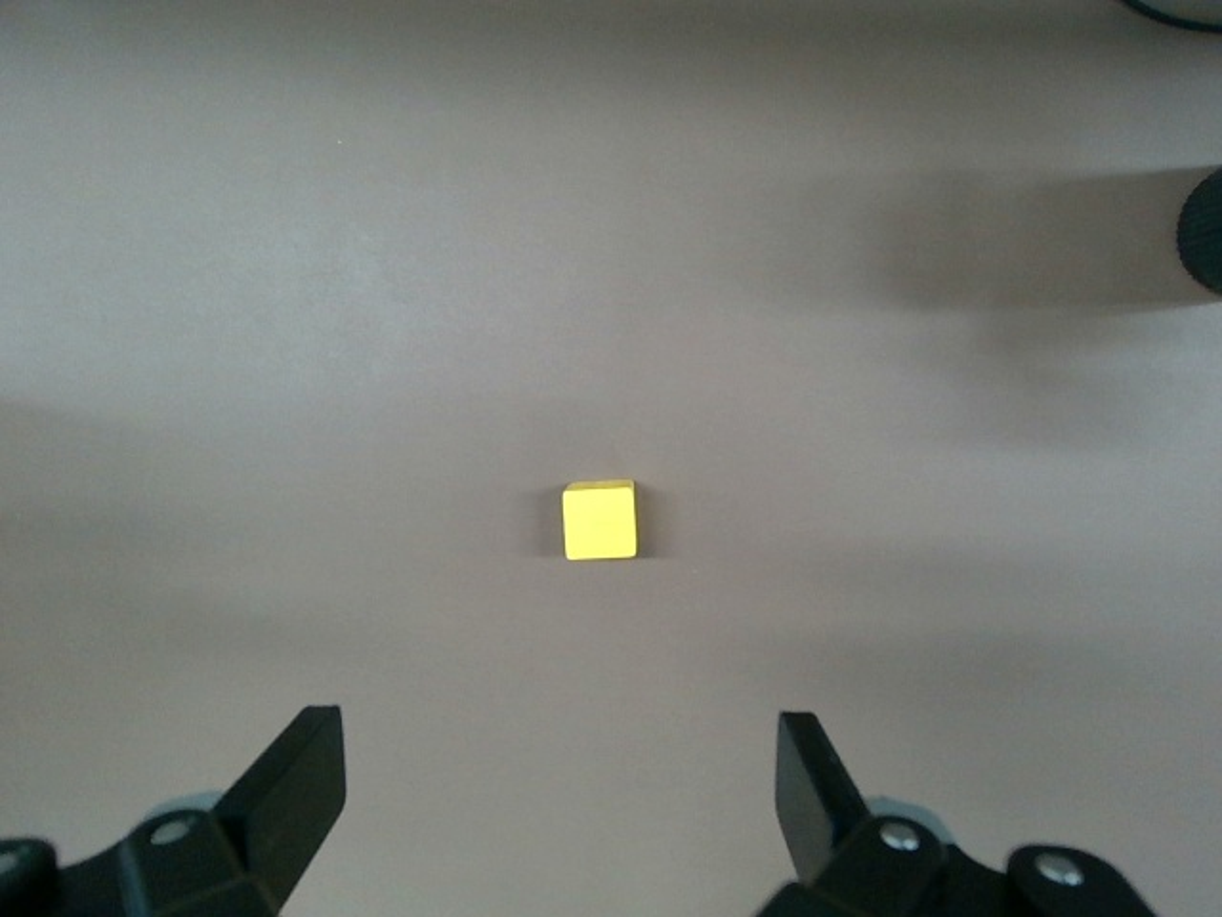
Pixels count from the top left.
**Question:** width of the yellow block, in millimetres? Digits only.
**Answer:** 54

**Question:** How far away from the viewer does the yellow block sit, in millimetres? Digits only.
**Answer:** 519

